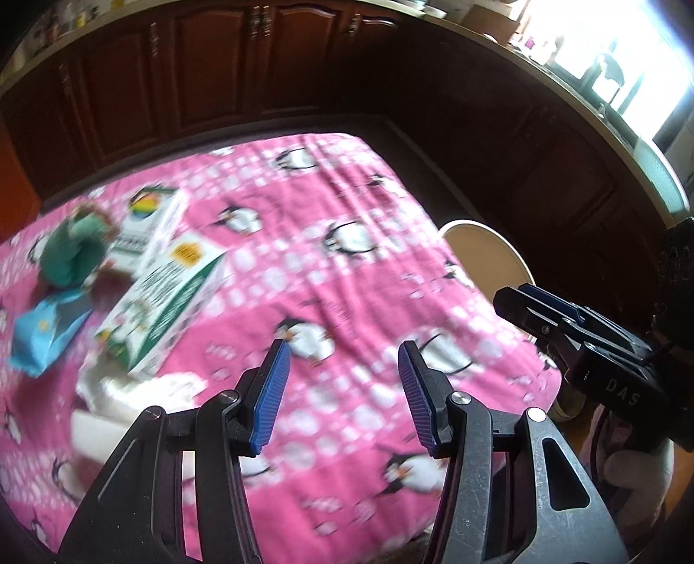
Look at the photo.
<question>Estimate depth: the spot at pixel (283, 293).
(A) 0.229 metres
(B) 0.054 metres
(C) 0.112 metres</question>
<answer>A</answer>
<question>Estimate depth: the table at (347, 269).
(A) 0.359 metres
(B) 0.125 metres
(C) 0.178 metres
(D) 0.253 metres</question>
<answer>D</answer>
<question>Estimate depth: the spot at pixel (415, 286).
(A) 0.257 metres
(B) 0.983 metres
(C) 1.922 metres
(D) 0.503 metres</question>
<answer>A</answer>
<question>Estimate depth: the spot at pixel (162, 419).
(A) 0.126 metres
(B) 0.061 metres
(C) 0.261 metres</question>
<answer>B</answer>
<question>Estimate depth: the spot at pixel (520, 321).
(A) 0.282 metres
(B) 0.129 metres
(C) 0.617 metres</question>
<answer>B</answer>
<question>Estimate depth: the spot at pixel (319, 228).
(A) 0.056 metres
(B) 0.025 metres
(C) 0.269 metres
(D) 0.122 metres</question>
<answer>C</answer>
